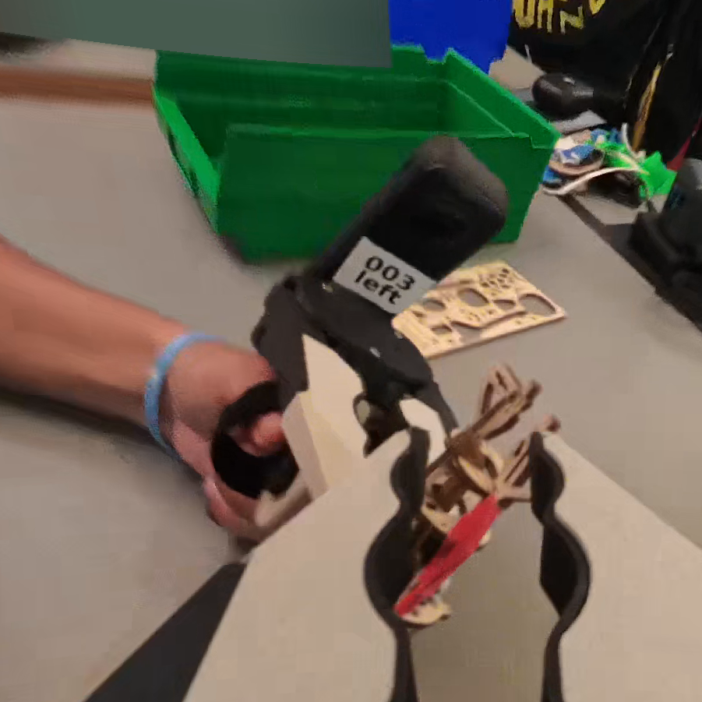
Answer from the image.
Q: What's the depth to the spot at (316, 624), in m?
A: 0.080
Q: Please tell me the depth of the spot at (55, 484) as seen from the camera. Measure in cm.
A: 35.7
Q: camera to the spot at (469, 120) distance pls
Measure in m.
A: 0.697
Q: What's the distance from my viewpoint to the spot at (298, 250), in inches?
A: 22.3
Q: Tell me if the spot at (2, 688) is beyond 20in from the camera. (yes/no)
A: No
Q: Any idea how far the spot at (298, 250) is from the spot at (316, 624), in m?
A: 0.500
